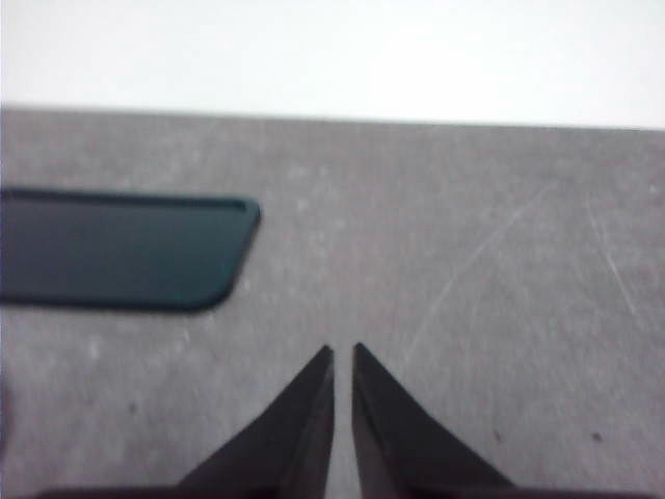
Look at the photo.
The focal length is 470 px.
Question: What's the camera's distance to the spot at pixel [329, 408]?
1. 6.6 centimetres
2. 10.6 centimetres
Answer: 2

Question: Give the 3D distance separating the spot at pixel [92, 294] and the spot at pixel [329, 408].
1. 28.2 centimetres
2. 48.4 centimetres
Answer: 1

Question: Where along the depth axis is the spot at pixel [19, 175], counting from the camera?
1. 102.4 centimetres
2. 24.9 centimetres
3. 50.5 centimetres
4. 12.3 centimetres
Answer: 3

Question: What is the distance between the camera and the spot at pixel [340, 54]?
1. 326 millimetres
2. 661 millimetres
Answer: 2

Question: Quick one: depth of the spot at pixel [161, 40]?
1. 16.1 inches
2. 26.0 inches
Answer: 2

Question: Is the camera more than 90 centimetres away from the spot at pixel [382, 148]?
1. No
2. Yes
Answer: 1

